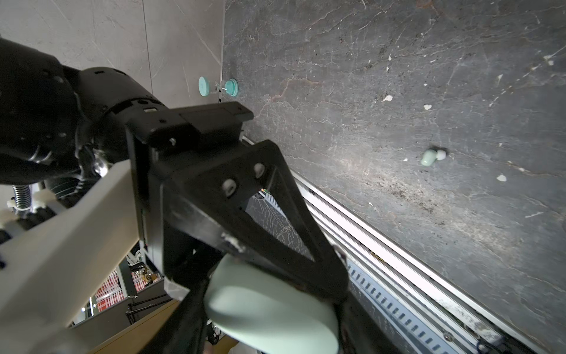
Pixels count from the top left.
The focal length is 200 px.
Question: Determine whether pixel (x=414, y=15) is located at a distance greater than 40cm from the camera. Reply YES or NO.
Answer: NO

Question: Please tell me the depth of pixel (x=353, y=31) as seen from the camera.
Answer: around 31.1cm

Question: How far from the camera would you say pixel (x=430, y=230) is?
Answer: around 29.6cm

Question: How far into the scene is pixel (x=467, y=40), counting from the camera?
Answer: around 22.8cm

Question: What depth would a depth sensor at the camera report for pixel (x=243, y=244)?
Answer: around 7.6cm

